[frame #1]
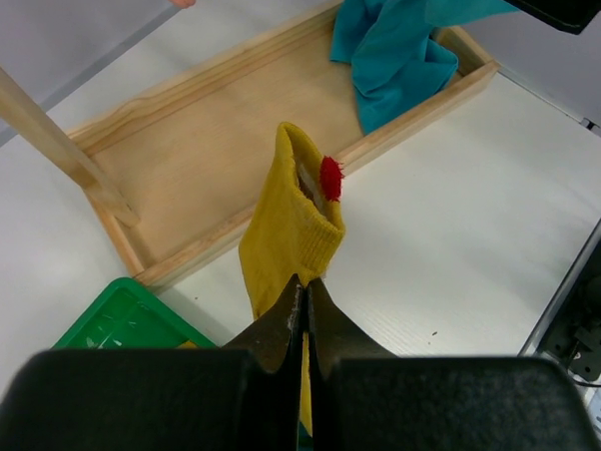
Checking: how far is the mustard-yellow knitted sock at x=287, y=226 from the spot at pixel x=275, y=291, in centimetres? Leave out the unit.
3.4
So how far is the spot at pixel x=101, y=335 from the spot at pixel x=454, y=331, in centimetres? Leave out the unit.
41.7
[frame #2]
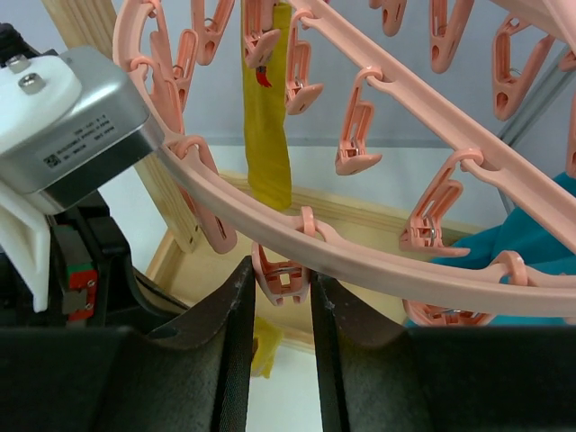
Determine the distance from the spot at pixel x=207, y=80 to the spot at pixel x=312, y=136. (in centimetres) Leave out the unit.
22.7
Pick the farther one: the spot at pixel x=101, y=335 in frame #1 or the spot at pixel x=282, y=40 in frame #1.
spot at pixel x=282, y=40 in frame #1
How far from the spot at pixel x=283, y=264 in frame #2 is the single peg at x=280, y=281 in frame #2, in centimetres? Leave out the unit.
0.7
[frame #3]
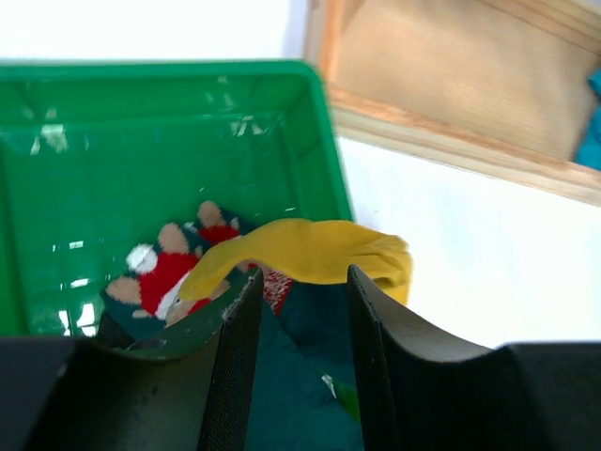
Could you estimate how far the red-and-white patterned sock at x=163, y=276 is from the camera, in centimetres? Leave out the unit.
26.0
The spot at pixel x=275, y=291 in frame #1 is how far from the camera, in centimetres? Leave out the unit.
16.1
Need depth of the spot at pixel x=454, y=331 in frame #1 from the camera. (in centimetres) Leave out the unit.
47.3
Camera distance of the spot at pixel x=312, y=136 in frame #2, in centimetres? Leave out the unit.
70.3
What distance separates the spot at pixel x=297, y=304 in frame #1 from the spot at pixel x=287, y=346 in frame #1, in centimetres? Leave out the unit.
3.0
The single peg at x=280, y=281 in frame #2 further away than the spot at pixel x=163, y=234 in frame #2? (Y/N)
N
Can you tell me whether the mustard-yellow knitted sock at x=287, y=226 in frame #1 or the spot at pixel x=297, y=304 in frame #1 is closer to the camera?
spot at pixel x=297, y=304 in frame #1
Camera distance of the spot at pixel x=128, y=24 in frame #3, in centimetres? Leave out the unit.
29.8
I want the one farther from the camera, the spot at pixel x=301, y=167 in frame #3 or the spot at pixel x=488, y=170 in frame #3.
spot at pixel x=488, y=170 in frame #3
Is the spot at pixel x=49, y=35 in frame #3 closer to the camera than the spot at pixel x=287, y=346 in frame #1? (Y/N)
N
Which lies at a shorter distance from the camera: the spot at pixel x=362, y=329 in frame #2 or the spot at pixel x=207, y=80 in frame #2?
spot at pixel x=362, y=329 in frame #2
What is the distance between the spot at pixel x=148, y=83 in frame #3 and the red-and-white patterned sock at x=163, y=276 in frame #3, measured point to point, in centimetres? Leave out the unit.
13.3
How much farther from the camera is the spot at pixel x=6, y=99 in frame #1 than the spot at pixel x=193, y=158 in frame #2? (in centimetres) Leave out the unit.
14.0
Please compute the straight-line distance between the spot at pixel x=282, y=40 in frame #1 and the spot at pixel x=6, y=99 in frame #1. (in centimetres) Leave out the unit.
40.1
